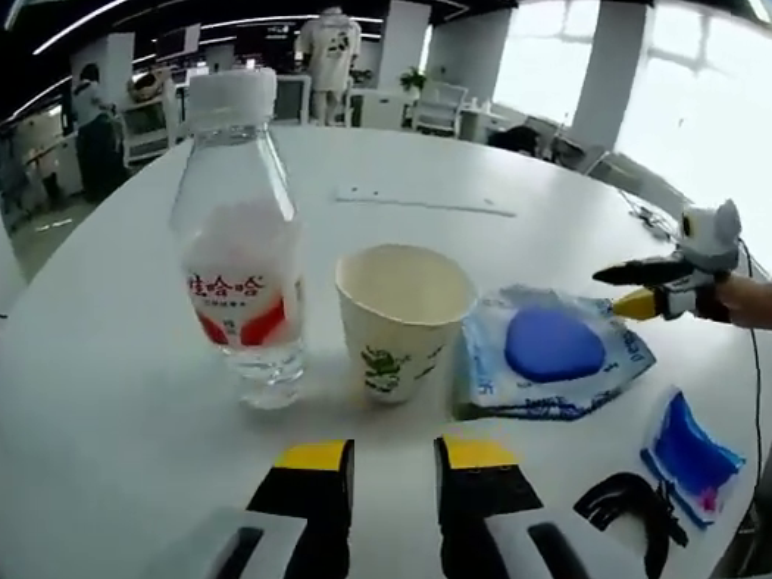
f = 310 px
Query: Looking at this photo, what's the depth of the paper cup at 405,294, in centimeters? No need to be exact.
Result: ~17 centimeters
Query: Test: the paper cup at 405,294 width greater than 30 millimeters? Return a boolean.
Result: true
